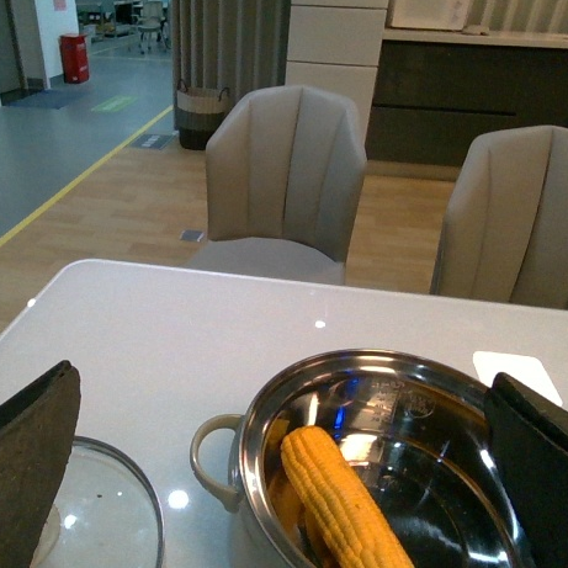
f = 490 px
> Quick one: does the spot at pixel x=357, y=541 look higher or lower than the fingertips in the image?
lower
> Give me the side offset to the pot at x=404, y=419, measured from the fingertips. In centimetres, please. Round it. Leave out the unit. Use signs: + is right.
14
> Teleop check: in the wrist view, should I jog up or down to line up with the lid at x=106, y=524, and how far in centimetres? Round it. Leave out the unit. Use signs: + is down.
34
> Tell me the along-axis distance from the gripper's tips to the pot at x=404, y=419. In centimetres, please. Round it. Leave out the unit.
24
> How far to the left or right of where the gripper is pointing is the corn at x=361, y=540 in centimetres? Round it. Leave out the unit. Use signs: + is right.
8
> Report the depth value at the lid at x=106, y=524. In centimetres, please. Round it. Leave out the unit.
44
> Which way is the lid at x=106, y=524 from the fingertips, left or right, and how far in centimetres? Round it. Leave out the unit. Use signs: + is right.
-13
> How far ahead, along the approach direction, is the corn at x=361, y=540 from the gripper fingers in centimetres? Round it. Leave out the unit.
12
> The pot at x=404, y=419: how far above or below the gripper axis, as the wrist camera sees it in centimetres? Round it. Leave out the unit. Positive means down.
26
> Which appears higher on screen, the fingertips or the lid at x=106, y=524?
the fingertips
